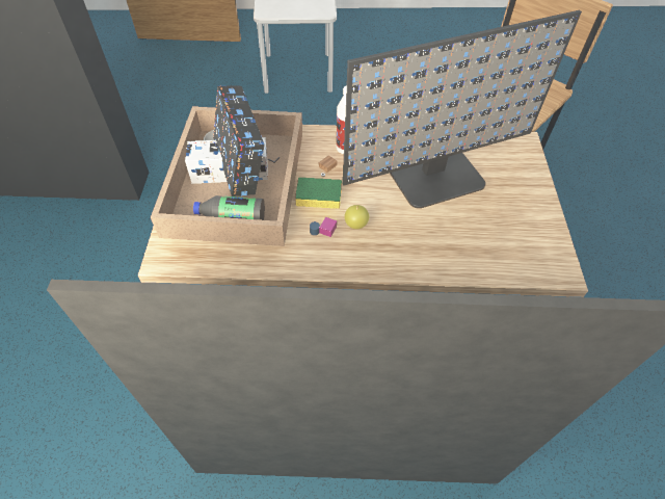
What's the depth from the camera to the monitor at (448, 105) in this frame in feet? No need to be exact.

4 feet

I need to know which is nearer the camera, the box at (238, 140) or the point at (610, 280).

the box at (238, 140)

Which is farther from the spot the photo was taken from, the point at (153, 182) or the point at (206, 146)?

the point at (153, 182)

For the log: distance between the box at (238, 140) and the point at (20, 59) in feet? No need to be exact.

4 feet

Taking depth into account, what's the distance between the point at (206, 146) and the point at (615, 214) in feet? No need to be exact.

7 feet

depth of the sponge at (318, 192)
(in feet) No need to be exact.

4 feet

